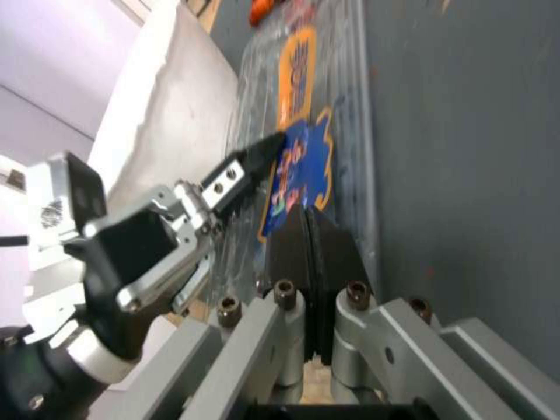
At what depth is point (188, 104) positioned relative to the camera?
0.247 metres

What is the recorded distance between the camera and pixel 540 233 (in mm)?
99

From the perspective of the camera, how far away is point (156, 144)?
9.09 inches

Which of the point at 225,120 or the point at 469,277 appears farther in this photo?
the point at 225,120

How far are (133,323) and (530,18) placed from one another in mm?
218

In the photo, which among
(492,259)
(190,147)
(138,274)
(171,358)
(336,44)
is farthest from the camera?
(190,147)

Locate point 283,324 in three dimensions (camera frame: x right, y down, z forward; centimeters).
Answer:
(0.1, 2.5, 8.4)

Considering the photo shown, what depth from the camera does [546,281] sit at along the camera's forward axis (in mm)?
94

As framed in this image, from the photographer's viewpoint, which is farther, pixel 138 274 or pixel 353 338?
pixel 138 274

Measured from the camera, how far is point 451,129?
132 millimetres

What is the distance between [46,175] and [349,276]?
0.560 ft

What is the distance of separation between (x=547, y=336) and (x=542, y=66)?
7.9cm

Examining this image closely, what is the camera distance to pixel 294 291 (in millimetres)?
90

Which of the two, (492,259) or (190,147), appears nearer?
(492,259)

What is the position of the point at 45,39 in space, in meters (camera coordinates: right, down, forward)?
(-0.638, -0.351, 0.760)

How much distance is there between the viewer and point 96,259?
133 mm

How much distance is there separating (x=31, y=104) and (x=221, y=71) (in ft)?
3.012

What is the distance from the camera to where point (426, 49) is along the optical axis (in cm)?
15.4

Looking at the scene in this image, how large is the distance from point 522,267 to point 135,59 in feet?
1.408

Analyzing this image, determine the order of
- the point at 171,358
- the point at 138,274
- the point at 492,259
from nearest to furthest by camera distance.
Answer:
the point at 171,358 < the point at 492,259 < the point at 138,274

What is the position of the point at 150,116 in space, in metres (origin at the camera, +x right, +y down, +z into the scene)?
(-0.103, -0.056, 0.222)

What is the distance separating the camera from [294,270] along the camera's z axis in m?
0.101

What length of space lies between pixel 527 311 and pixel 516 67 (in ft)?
0.252
